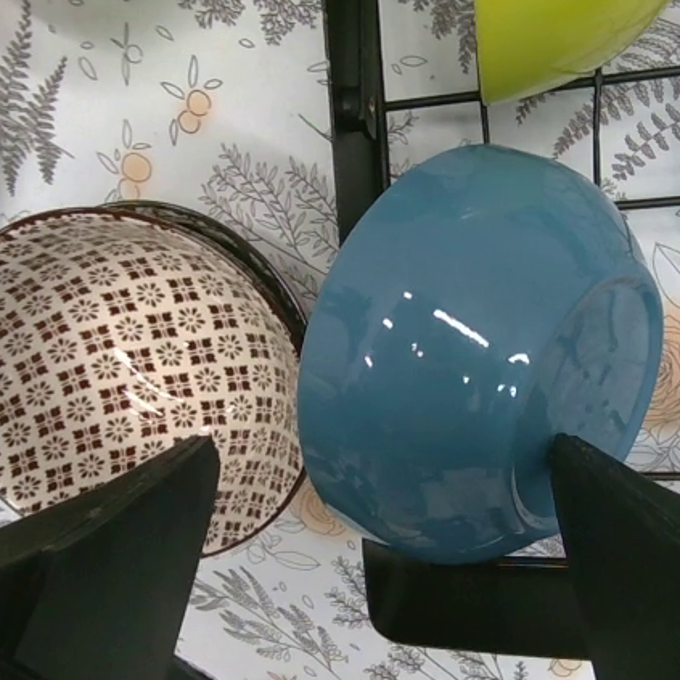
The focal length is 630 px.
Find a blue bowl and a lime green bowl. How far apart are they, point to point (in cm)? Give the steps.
Blue bowl: at (486, 322), depth ≈ 13.0 cm
Lime green bowl: at (545, 29), depth ≈ 13.0 cm
Gap across the image ≈ 6.2 cm
Depth gap = 13.0 − 13.0 = 0.0 cm
Distance = √(gap across the image² + depth gap²) = √(6.2² + 0.0²) = 6.2 cm
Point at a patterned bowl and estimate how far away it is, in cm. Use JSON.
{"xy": [100, 335], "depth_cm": 23.0}
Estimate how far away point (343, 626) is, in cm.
27.9
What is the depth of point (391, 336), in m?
0.134
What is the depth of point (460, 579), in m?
0.213
